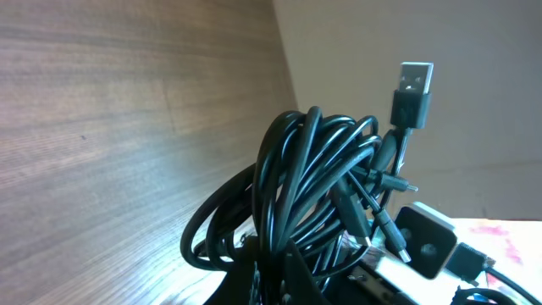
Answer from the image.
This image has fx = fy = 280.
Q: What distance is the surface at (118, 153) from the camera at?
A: 15.2 in
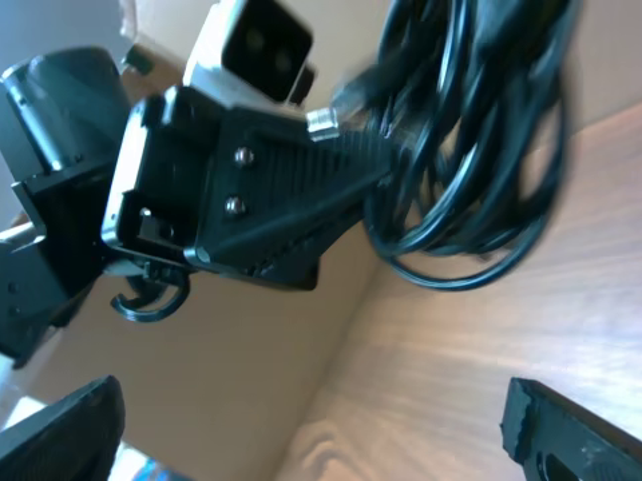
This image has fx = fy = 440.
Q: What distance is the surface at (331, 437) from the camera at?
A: 31.7 in
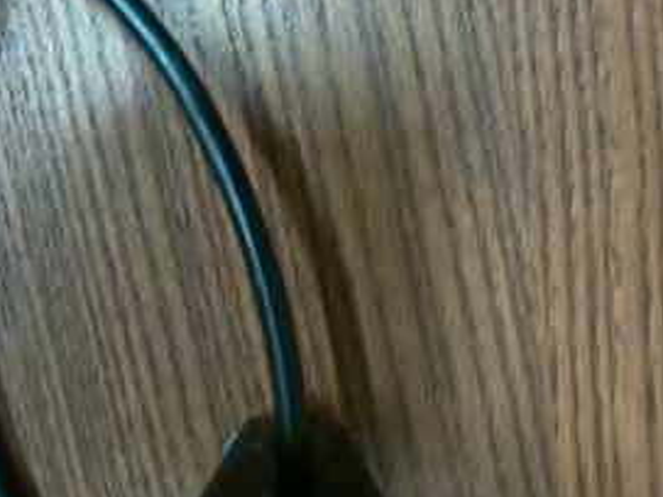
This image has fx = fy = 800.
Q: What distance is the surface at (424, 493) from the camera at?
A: 4.4 in
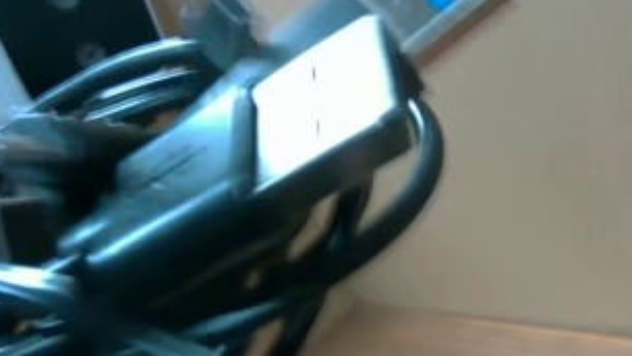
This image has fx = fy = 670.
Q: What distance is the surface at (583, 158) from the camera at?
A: 22.7 in
